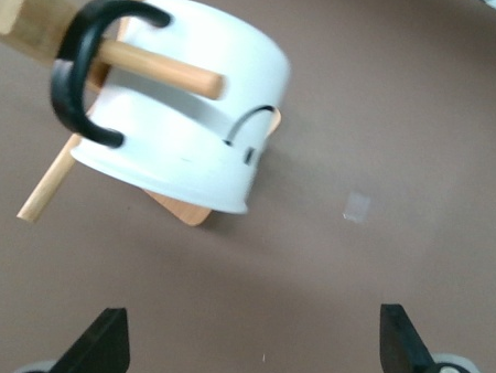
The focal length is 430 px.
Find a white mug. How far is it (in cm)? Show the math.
Pixel: (193, 148)
Edges: (155, 191), (221, 11)
Span in the image = sqrt((221 - 155)**2 + (191 - 11)**2) = 192 px
True span ~ 8.6 cm
Depth = focal length * true span / span in the image = 430 * 8.6 / 192 = 19.3 cm
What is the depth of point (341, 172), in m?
0.479
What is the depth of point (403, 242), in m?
0.473
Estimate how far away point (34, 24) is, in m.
0.150
